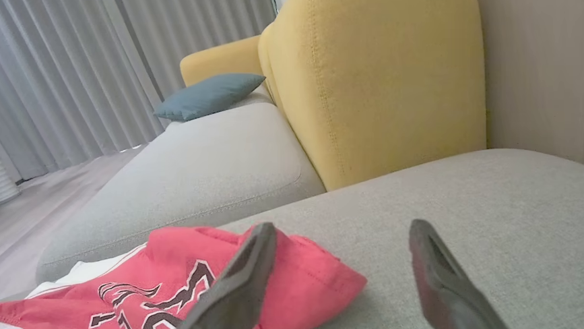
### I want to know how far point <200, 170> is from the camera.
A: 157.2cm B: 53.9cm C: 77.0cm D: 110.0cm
C

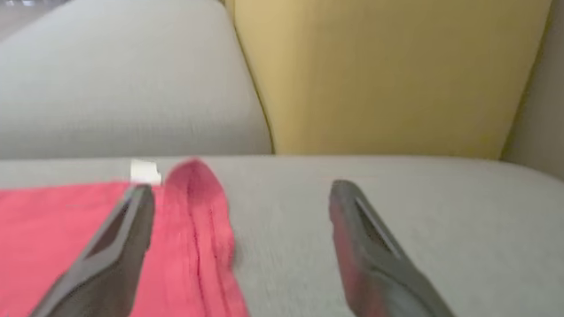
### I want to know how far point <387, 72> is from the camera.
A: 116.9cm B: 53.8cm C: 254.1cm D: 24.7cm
B

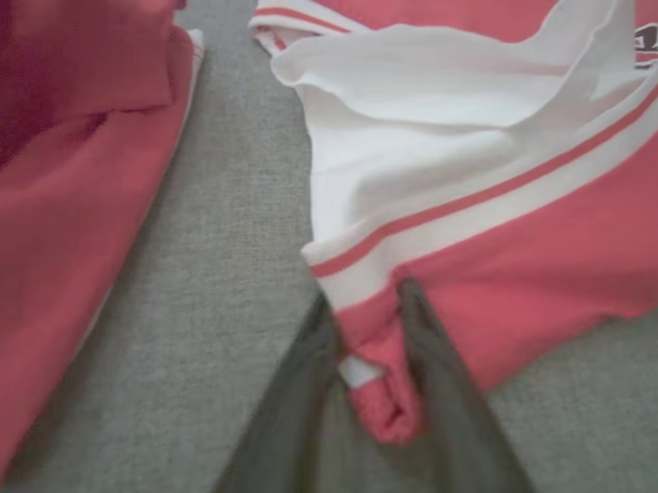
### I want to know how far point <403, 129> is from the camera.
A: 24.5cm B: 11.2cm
B

